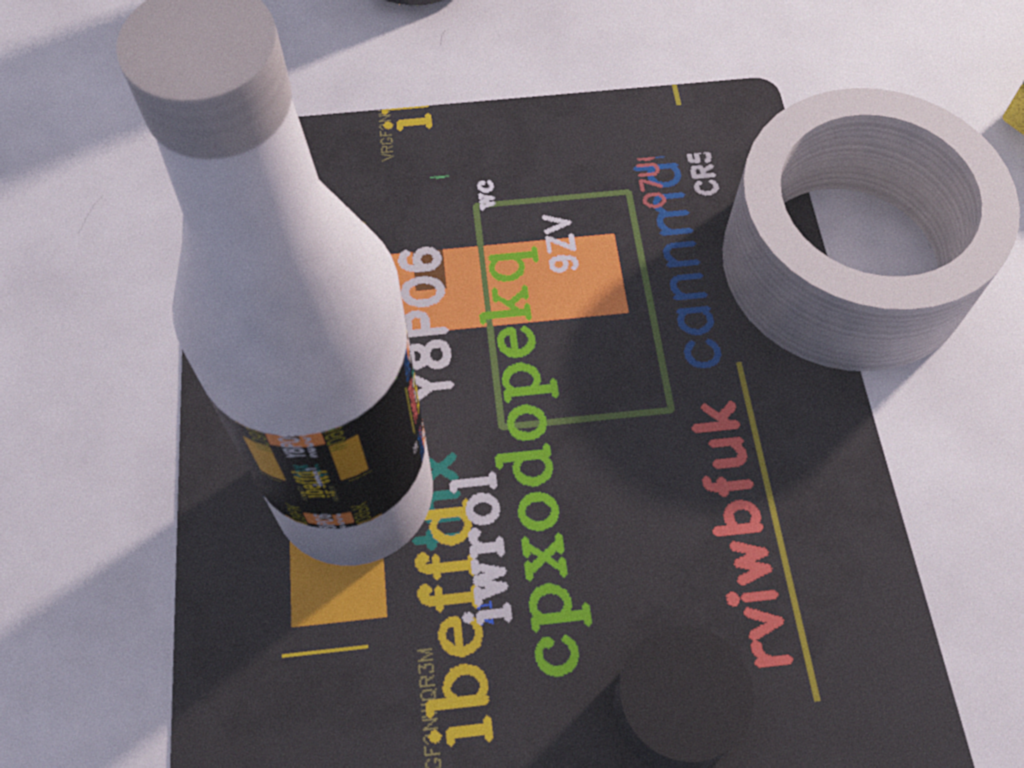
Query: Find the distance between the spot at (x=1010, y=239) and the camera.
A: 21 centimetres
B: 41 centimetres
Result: B
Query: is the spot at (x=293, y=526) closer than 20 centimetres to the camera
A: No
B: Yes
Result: A
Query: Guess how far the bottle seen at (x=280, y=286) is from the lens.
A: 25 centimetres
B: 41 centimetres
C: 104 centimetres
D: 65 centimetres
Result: A
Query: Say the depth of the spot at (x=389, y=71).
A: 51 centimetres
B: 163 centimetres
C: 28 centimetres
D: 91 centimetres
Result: A
